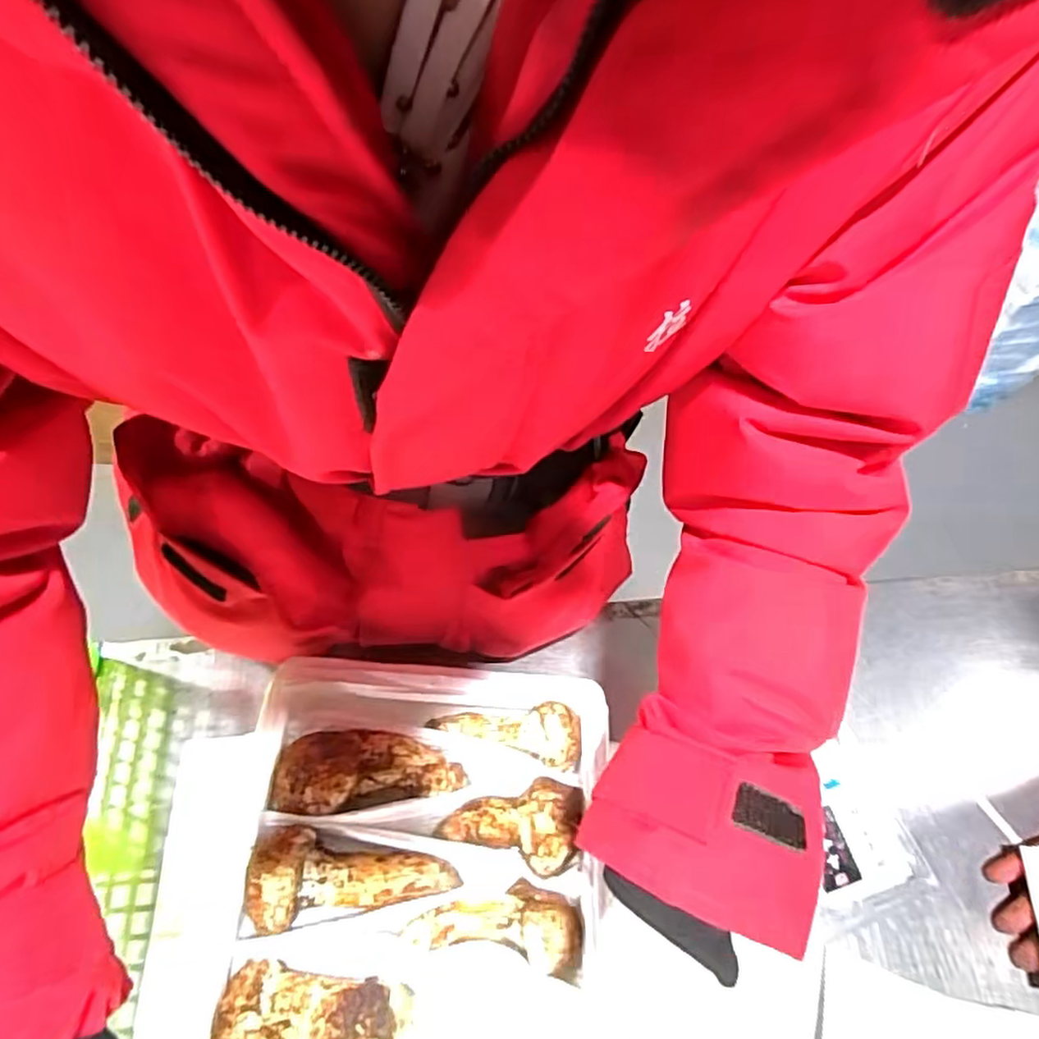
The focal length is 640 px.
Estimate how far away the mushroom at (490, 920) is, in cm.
37.2
